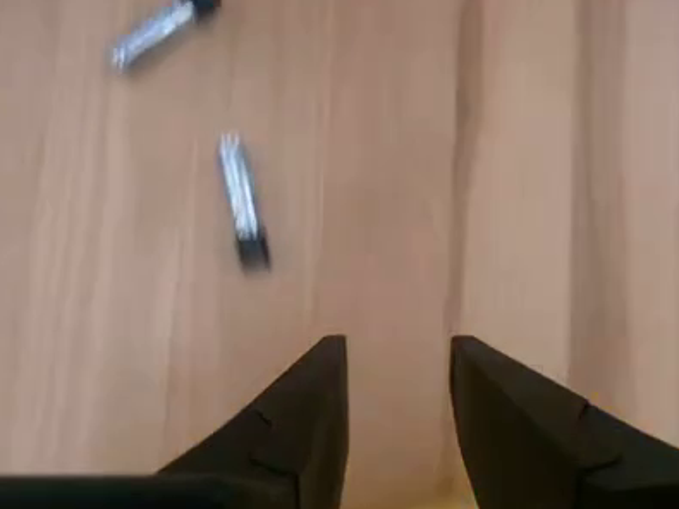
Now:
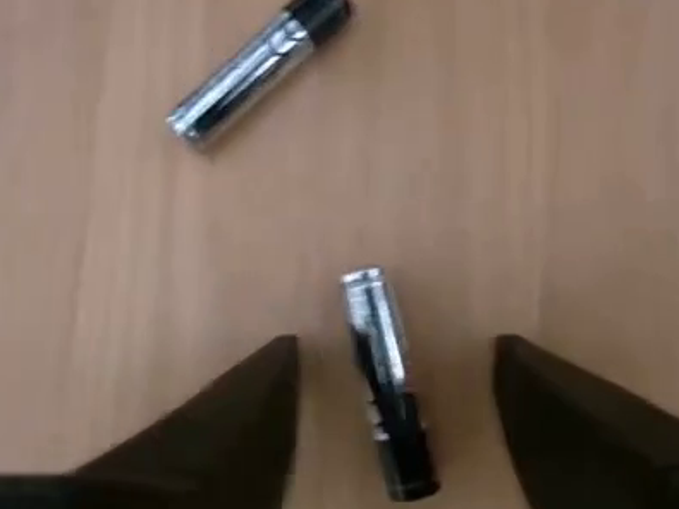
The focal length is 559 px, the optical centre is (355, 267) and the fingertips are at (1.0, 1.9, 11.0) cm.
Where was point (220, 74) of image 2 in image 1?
[141, 30]
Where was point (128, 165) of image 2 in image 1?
[78, 81]
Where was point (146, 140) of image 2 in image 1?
[91, 66]
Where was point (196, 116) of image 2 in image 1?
[125, 53]
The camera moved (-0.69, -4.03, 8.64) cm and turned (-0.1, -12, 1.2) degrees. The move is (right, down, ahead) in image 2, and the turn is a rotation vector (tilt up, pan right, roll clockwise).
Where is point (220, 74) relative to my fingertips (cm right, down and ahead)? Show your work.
Same point in image 1: (141, 30)
Lens distortion: small
Corrected for the turn = (141, 30) rotated by (0.1, 12, -1.2) degrees = (262, 45)
Disparity in x = 262 − 220 = 42 px
Pixels from centre = 262 − 355 = -93 px
Depth = (focal length × move right − pixels from centre × move ahead) ÷ disparity = (559 × (-0.69) − (-93) × 8.64) ÷ 42 = (-385.71 − (-803.52)) ÷ 42 = 417.81 ÷ 42 = 9.9 cm
Right of the camera = (x − centre x) × depth ÷ focal length = (220 − 355) × 9.9 ÷ 559 = -2.4 cm
Down from the camera = (y − centre y) × depth ÷ focal length = (74 − 267) × 9.9 ÷ 559 = -3.4 cm
From the fingertips = (right, down, depth) − fingertips = (-2.4, -3.4, 9.9) − (1.0, 1.9, 11.0) = (-3.4, -5.3, -1.1) cm
Between the fingers? no
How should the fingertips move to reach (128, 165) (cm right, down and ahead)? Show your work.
Same point in image 1: (78, 81)
Lens distortion: small
Corrected for the turn = (78, 81) rotated by (0.1, 12, -1.2) degrees = (208, 98)
Disparity in x = 208 − 128 = 80 px
Pixels from centre = 208 − 355 = -147 px
Depth = (focal length × move right − pixels from centre × move ahead) ÷ disparity = (559 × (-0.69) − (-147) × 8.64) ÷ 80 = (-385.71 − (-1270.08)) ÷ 80 = 884.37 ÷ 80 = 11.1 cm
Right of the camera = (x − centre x) × depth ÷ focal length = (128 − 355) × 11.1 ÷ 559 = -4.5 cm
Down from the camera = (y − centre y) × depth ÷ focal length = (165 − 267) × 11.1 ÷ 559 = -2.0 cm
From the fingertips = (right, down, depth) − fingertips = (-4.5, -2.0, 11.1) − (1.0, 1.9, 11.0) = (-5.5, -3.9, 0.1) cm
Between the fingers? no
